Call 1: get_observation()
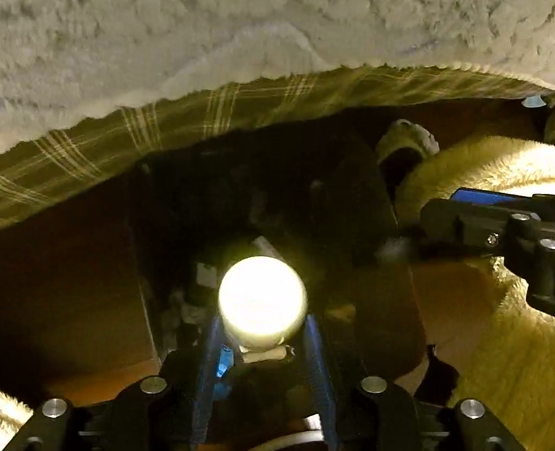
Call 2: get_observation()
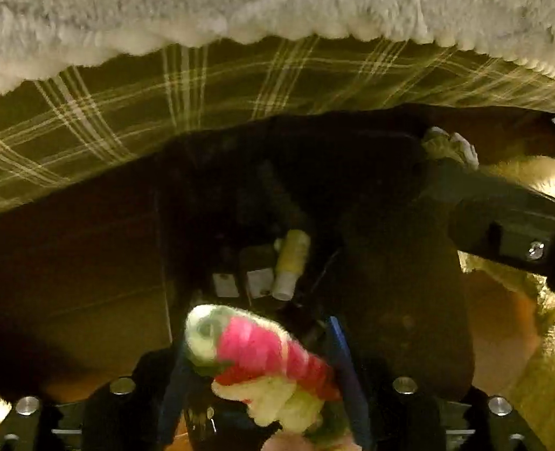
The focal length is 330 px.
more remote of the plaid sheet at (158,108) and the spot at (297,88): The spot at (297,88).
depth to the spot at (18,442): 5 centimeters.
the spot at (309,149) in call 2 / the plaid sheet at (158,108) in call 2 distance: 10 centimeters.
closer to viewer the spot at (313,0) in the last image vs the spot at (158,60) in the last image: The spot at (313,0) in the last image.
